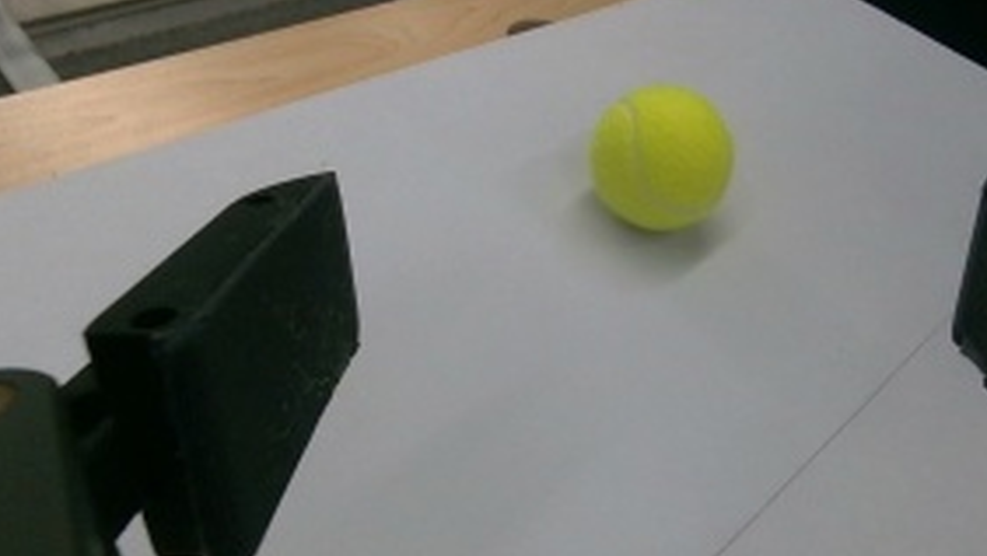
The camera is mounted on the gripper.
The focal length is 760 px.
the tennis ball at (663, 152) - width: 6.4 centimeters
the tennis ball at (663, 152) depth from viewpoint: 32.6 centimeters
